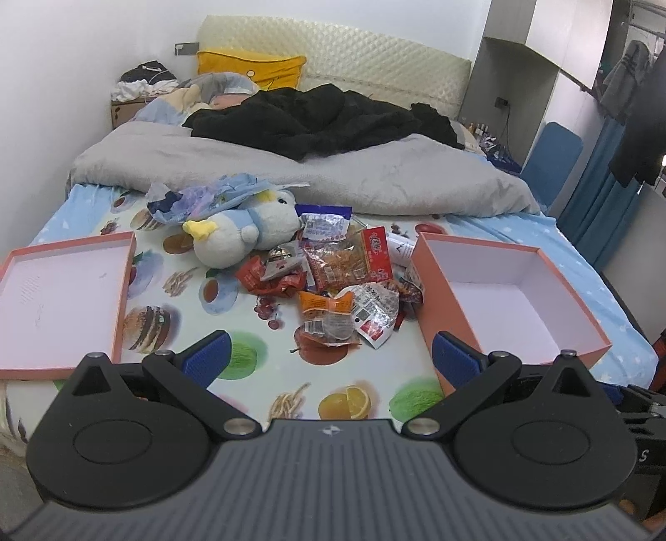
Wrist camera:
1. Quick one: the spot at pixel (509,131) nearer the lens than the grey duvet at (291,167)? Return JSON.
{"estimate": false}
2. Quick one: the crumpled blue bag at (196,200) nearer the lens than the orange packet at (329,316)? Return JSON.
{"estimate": false}
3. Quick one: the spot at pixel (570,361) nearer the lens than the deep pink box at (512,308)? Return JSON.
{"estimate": true}
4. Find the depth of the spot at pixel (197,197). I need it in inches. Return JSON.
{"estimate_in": 23}
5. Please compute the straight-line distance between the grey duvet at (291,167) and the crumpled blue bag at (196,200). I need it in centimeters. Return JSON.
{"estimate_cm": 27}
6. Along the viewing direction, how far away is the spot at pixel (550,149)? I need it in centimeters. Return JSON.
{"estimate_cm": 156}
